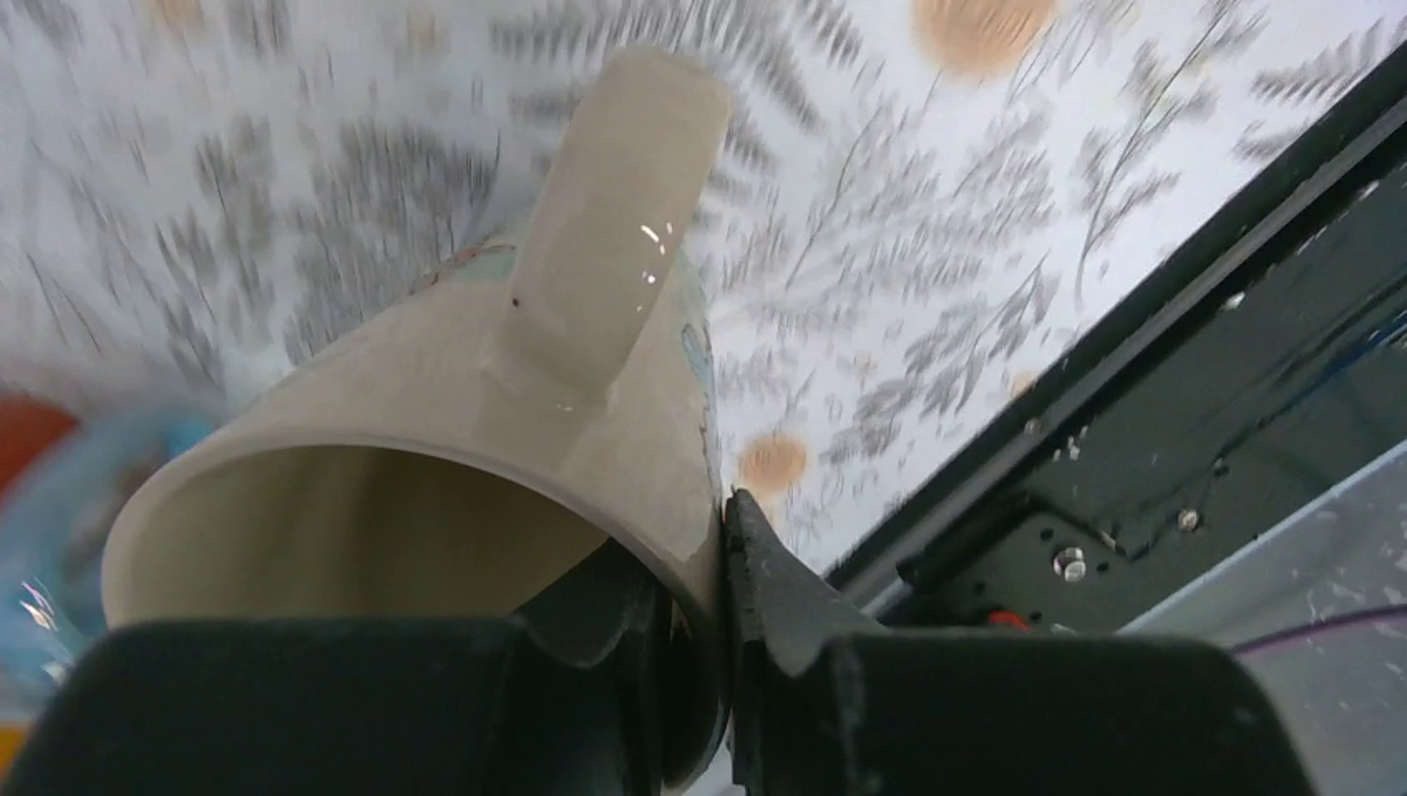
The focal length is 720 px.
To fit around the thick handle, the fingers should spread 2 cm.
Based on the photo, the length of the thick handle is estimated at 5 cm.
Measured from the camera, the cream mug is 9 cm away.
